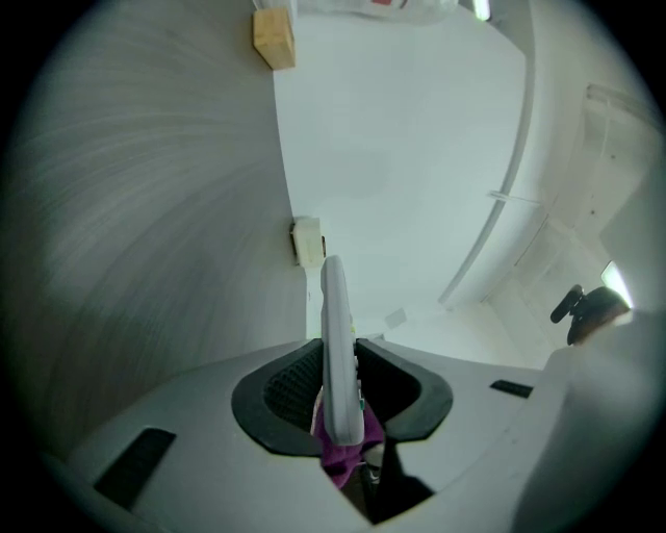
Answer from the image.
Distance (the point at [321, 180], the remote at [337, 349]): 694 millimetres
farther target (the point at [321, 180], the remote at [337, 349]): the point at [321, 180]
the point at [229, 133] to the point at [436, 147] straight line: 826 millimetres
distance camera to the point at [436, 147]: 567 millimetres
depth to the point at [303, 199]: 688 millimetres
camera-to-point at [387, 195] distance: 719 millimetres
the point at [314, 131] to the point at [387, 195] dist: 437 millimetres
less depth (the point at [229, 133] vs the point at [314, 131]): the point at [229, 133]
